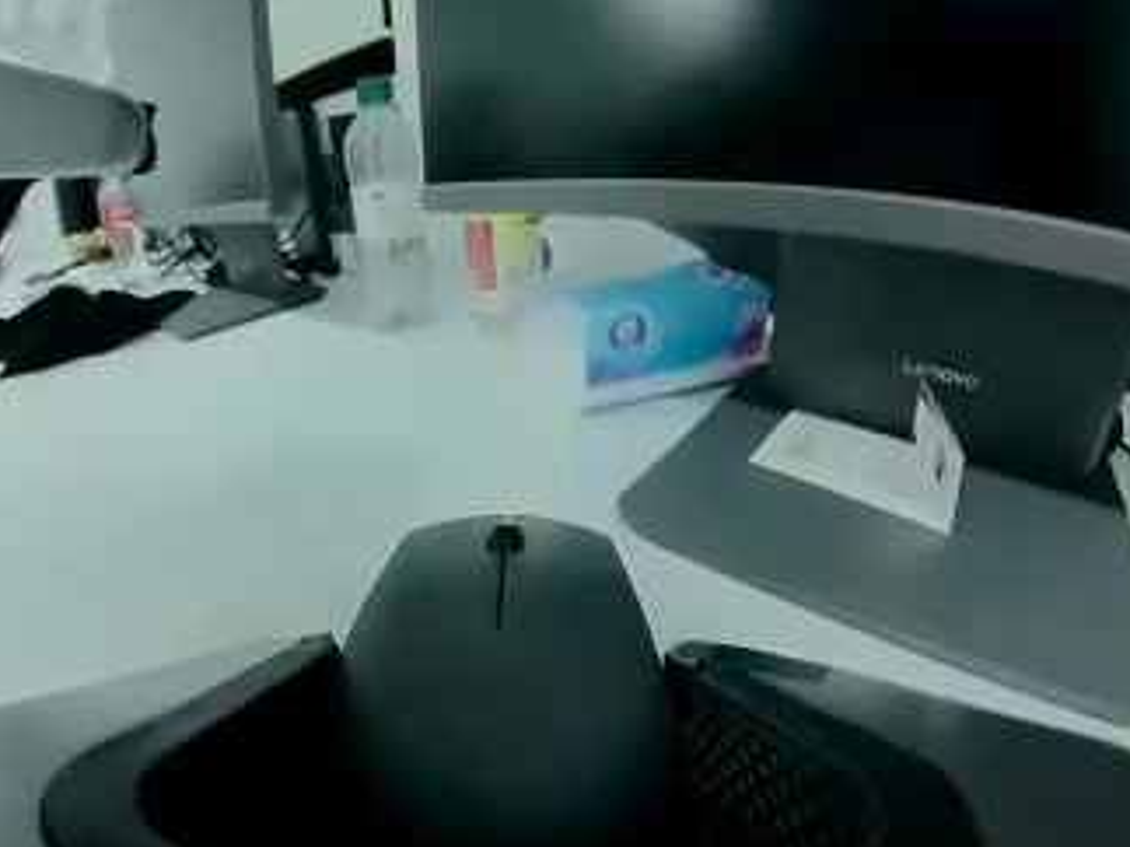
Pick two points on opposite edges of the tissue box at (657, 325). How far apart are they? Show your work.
True size ≈ 6.9 cm
Endpoints: (647, 274), (670, 391)
Apparent size = √((670 − 647)² + (391 − 274)²) = 119 px
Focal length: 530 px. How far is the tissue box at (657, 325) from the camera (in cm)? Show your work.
Depth = focal length × true size / apparent size = 530 × 6.9 / 119 = 30.7 cm
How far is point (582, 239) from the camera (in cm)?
35.0
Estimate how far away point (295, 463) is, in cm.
27.5
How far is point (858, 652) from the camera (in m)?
0.138
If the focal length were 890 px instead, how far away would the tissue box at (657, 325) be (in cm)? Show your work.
Depth = focal length × true size / apparent size = 890 × 6.9 / 119 = 51.6 cm
